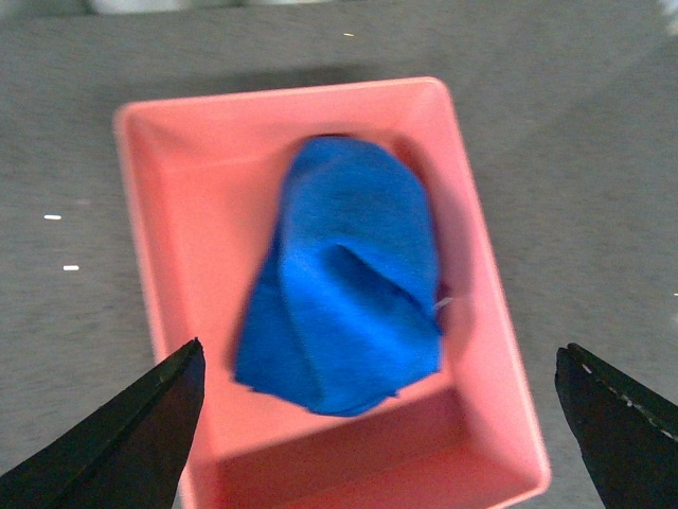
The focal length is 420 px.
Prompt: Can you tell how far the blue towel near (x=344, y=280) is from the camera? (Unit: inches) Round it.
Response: The depth is 11 inches.

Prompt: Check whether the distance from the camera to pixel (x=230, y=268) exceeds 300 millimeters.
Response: Yes.

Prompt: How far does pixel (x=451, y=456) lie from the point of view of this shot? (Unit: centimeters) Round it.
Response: Approximately 36 centimeters.

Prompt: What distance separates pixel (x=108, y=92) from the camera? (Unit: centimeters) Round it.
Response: Roughly 38 centimeters.

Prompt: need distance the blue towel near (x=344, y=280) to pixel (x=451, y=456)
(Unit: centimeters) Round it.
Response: I'd say 20 centimeters.

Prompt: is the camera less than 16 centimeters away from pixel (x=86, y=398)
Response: No.

